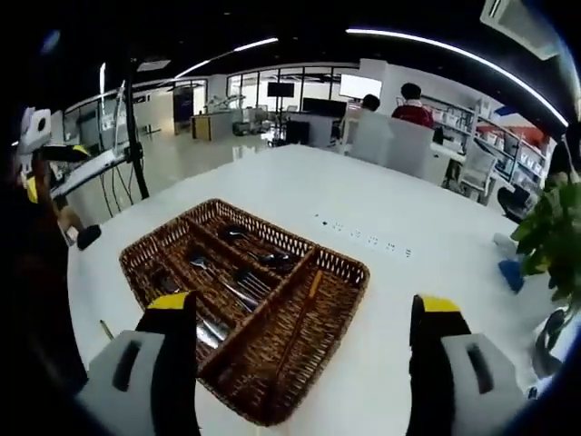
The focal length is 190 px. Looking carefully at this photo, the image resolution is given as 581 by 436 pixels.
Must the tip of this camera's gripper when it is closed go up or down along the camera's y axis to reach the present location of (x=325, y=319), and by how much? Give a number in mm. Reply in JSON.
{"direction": "down", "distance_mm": 93}

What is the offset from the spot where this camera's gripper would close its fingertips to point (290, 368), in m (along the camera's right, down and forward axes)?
(-0.024, 0.130, 0.043)

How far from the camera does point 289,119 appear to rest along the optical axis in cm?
422.5

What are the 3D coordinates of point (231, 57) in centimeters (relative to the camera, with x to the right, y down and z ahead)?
(-207.9, -462.3, 406.4)

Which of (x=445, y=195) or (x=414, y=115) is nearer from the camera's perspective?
(x=445, y=195)

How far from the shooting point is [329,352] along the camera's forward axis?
0.161m

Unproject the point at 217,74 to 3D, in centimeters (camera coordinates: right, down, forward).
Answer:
(-295.4, -485.5, 496.5)

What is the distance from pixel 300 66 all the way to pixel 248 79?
71.11 inches

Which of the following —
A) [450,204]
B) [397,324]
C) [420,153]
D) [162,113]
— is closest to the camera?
[397,324]

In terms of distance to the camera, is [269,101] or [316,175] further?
[269,101]

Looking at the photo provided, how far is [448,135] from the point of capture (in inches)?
121.18

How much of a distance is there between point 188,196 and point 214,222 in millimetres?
185

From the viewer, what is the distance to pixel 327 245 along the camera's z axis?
0.370 meters

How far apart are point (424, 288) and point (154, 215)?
0.648 m

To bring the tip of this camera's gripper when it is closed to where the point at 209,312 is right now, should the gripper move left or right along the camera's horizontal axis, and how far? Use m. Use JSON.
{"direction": "left", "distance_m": 0.140}

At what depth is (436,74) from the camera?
264.6cm

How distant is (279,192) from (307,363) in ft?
1.459

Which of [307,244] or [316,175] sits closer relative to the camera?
[307,244]

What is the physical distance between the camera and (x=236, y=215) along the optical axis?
1.226 feet

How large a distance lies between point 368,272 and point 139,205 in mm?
634

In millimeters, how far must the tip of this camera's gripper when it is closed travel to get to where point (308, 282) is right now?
165

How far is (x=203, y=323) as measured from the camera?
8.01 inches

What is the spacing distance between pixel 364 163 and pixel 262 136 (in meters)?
4.611

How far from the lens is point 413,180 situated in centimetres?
74.6

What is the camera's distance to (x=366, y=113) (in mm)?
962

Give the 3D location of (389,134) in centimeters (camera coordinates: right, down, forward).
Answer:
(48.9, -42.5, 91.7)

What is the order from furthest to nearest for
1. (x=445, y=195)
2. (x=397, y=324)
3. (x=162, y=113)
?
(x=162, y=113) → (x=445, y=195) → (x=397, y=324)
